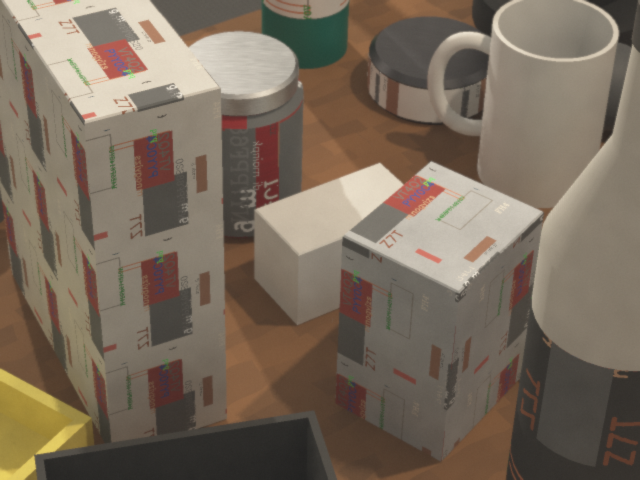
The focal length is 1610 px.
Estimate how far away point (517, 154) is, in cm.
96.2
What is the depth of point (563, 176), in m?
0.969
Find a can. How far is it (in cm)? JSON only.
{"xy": [409, 70], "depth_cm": 103.2}
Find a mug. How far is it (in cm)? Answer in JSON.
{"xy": [536, 95], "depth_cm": 93.2}
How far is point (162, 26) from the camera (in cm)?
74.2
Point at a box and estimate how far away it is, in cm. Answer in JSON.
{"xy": [435, 307], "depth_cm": 76.0}
